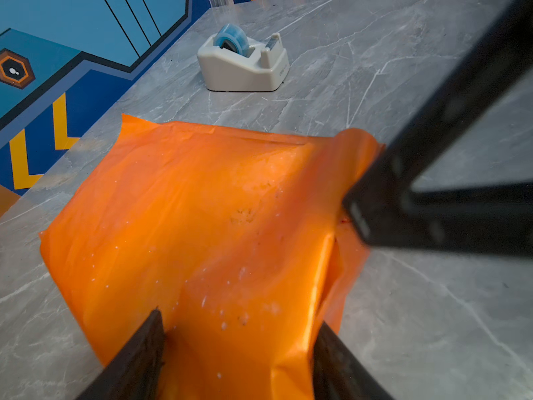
Operator: In the real world, how long is the dispenser? Round it.
Robot: 5 inches
Operator: Which is closer to where the photo was taken from, the dark blue strip or the dispenser?
Robot: the dispenser
Operator: What's the camera depth reading for the six-sided badge? Round it.
Robot: 13 inches
